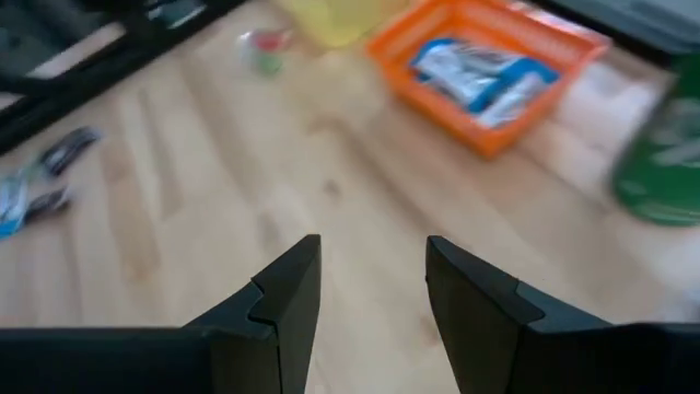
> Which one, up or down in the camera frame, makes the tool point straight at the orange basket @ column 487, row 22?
up
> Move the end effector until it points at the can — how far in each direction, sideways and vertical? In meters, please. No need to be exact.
right 0.16 and up 0.00
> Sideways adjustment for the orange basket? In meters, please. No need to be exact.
right 0.11
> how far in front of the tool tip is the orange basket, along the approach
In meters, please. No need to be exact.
0.26
